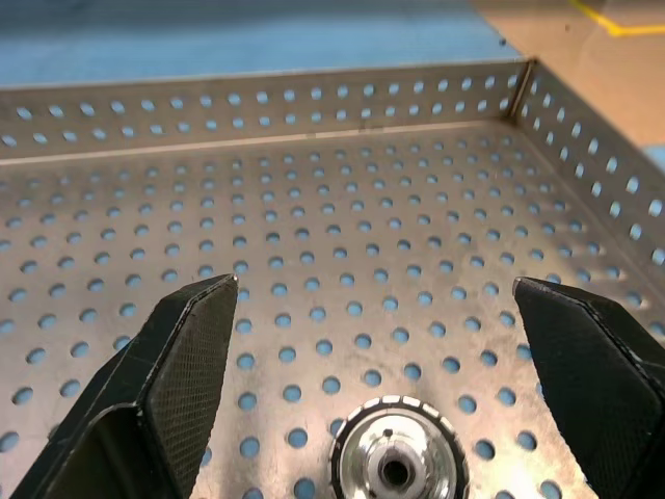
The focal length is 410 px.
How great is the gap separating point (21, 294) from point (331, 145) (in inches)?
7.22

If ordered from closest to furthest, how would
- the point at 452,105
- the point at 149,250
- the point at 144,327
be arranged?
1. the point at 144,327
2. the point at 149,250
3. the point at 452,105

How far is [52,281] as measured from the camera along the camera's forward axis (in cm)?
18.4

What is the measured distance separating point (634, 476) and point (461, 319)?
11.5 centimetres

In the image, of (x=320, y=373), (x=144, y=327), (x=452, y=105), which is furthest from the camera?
(x=452, y=105)

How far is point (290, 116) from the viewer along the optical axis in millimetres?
253

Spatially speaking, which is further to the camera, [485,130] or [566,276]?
[485,130]

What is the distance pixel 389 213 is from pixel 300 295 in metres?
0.071

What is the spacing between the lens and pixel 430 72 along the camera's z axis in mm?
252

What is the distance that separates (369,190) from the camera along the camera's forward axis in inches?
9.13

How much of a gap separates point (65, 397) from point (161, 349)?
11.5cm

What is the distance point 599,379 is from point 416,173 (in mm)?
187

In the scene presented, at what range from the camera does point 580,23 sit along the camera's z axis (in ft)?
1.284

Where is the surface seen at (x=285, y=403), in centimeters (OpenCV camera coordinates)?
(-1.5, 5.7, 14.9)

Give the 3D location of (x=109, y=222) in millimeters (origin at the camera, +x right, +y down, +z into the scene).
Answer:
(-112, -13, 210)

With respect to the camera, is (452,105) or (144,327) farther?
(452,105)

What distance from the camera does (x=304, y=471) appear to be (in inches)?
5.27

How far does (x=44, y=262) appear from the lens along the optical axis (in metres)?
0.191

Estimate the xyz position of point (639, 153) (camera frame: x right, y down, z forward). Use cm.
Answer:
(16.1, -4.9, 20.5)

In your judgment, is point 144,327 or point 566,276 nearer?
point 144,327

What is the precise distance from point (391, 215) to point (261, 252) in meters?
0.072

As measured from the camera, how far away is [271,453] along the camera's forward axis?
0.451 ft

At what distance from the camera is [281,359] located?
162 millimetres
